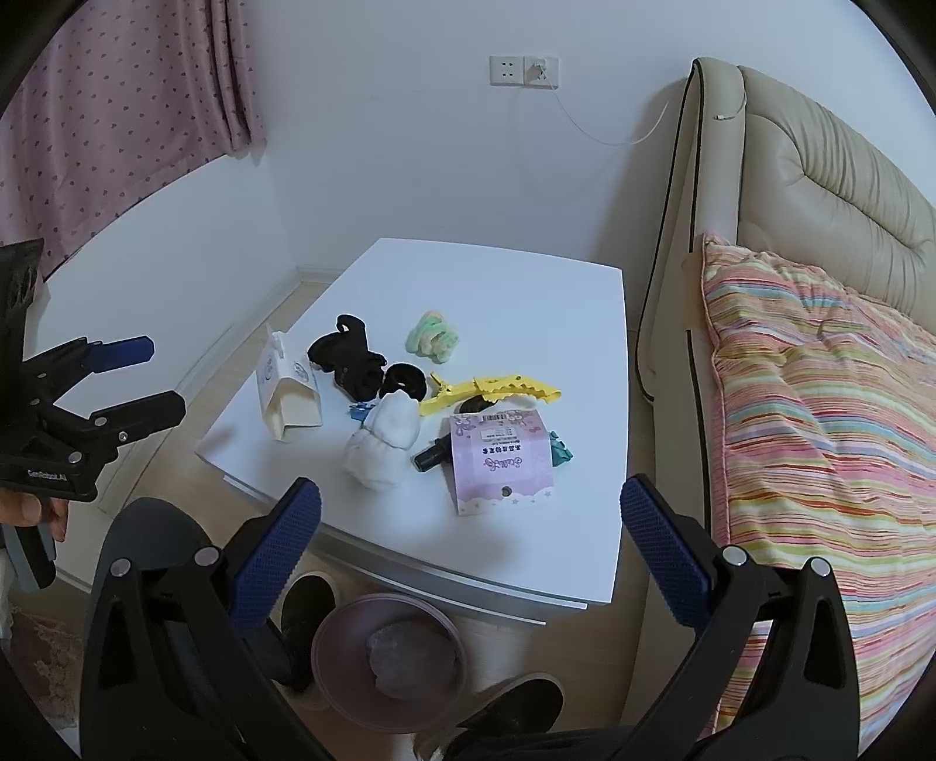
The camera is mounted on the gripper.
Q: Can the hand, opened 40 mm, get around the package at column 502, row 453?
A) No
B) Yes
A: A) No
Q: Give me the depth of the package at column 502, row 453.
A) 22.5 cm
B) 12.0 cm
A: A) 22.5 cm
